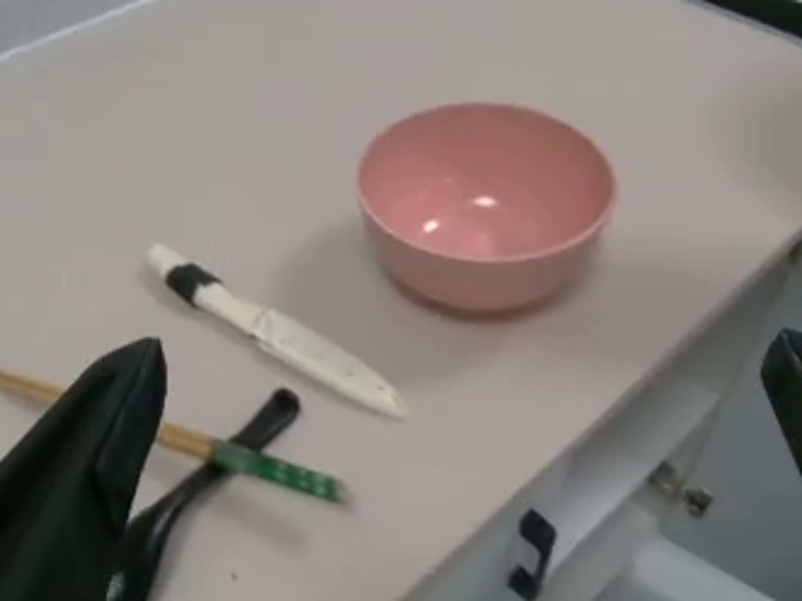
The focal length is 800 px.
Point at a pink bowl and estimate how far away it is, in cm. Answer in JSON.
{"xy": [483, 180], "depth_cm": 52.9}
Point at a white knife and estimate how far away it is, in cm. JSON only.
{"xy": [279, 335], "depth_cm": 46.5}
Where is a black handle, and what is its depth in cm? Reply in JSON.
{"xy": [144, 541], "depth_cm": 36.4}
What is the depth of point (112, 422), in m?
0.11
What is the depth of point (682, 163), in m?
0.58
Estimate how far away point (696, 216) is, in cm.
54.3
